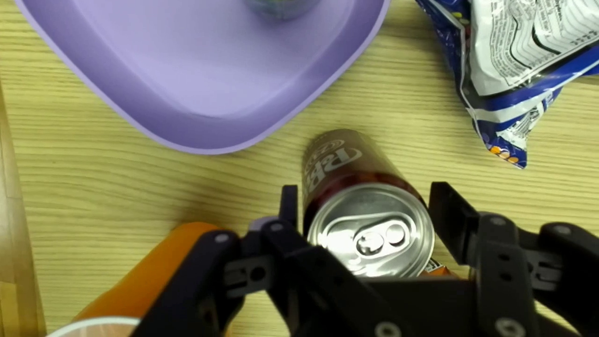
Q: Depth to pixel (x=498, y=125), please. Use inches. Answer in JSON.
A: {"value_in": 7.4}
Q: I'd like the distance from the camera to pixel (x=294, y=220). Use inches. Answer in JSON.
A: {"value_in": 5.1}
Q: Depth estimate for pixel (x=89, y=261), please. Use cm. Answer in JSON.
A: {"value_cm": 26.4}
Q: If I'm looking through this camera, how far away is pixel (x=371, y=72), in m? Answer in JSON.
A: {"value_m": 0.221}
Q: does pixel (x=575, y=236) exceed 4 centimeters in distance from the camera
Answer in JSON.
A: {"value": true}
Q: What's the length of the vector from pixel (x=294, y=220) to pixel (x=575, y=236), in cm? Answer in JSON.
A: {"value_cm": 9.4}
